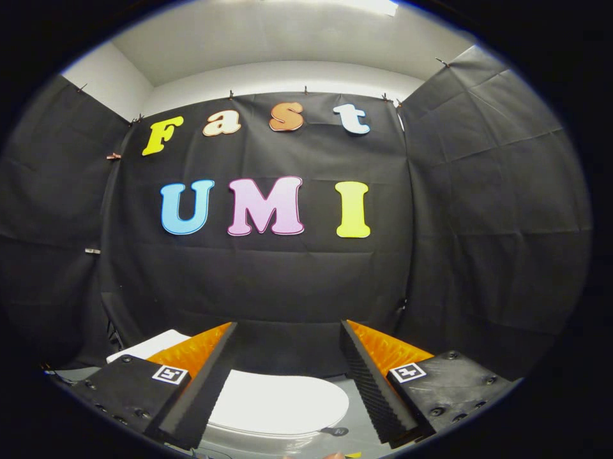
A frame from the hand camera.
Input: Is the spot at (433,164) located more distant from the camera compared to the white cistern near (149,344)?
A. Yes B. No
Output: A.
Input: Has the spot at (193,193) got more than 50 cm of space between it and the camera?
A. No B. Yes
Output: B.
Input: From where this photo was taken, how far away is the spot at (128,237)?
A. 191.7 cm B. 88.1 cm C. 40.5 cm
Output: B.
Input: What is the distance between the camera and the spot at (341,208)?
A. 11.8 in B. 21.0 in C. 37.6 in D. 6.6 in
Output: C.
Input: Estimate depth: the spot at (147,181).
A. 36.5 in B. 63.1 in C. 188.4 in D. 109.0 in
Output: A.
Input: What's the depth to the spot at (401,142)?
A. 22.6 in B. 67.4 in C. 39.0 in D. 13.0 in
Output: C.
